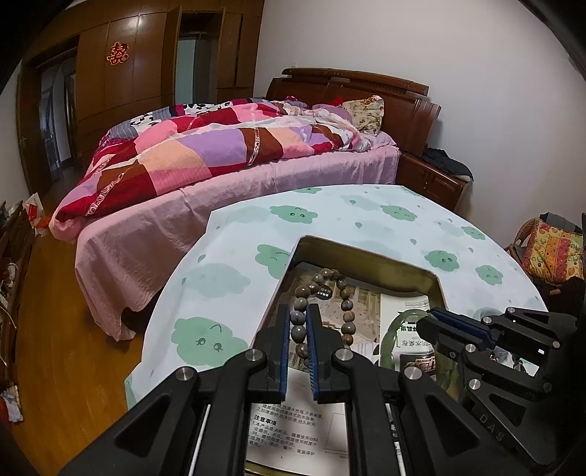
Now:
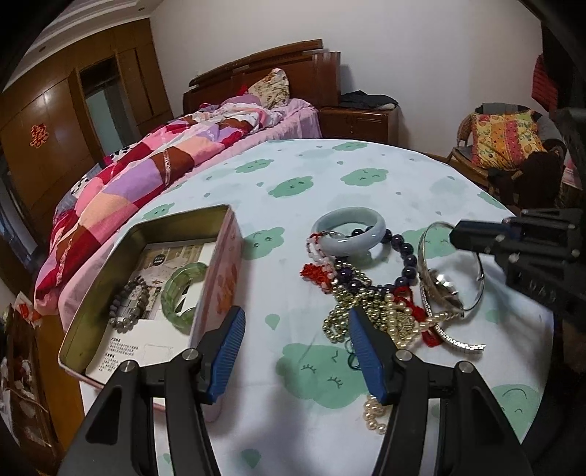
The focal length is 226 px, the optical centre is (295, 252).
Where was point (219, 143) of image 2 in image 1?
[310, 146]
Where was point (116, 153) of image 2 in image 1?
[190, 105]
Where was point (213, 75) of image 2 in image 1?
[310, 73]
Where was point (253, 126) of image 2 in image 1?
[343, 144]
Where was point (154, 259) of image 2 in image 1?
[315, 288]
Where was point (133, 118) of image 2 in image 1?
[216, 80]
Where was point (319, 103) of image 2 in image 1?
[403, 146]
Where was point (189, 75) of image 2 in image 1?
[285, 63]
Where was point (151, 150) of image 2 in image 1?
[238, 121]
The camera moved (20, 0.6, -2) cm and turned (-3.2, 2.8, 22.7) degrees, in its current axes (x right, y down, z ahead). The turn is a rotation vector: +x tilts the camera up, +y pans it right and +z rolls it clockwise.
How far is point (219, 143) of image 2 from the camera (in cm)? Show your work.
Same point in image 1: (310, 146)
Lens distortion: too large to triangulate
Depth ≈ 103.3 cm
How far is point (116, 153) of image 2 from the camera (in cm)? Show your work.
Same point in image 1: (190, 105)
Lens distortion: too large to triangulate
Depth ≈ 149.0 cm
